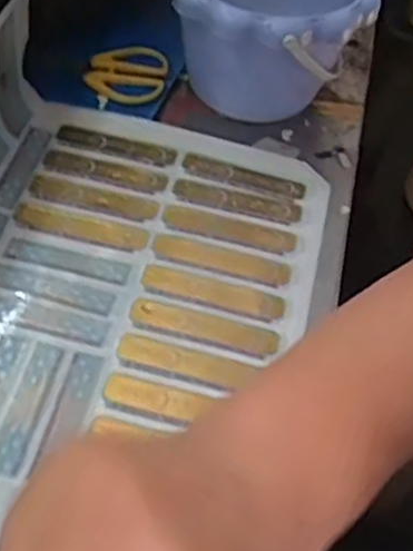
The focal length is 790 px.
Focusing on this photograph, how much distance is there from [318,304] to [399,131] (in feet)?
2.492

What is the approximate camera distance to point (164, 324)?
0.496 m

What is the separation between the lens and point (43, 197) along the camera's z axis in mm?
551

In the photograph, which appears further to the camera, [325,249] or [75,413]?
[325,249]

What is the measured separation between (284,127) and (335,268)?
0.141 meters

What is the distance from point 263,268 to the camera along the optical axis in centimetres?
53.2

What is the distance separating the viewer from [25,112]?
0.592 m

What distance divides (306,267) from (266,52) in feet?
0.495

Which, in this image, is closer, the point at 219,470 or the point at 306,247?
the point at 219,470

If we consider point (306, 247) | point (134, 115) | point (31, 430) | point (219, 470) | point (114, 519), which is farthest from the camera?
point (134, 115)

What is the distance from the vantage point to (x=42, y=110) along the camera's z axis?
603 mm

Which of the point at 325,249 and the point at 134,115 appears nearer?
the point at 325,249

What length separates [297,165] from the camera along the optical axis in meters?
0.597

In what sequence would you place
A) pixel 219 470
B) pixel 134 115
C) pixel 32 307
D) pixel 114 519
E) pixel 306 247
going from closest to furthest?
pixel 114 519 < pixel 219 470 < pixel 32 307 < pixel 306 247 < pixel 134 115

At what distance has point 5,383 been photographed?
0.458 metres

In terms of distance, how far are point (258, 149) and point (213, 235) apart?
95 mm

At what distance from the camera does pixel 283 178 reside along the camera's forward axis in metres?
0.589

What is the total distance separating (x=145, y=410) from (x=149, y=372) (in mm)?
25

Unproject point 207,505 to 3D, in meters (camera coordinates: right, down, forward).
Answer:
(0.000, 0.066, 0.231)

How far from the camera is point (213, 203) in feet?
1.855

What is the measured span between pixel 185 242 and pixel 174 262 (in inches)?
0.80

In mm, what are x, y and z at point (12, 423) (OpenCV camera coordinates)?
(-109, 83, 444)

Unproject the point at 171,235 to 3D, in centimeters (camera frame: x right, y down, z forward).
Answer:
(-2.4, -2.8, 54.1)
